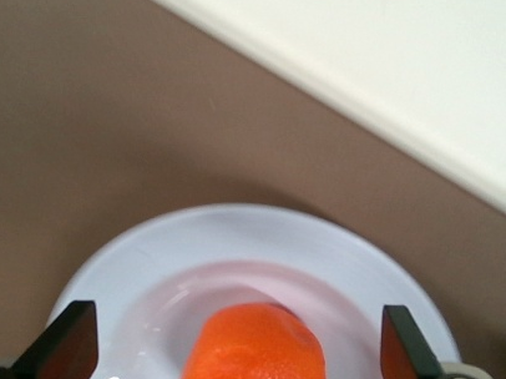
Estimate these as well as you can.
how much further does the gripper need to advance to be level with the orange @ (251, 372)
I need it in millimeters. Roughly 41 millimeters ahead of the tips.
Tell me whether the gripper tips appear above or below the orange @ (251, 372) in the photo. The gripper tips appear above the orange @ (251, 372) in the photo.
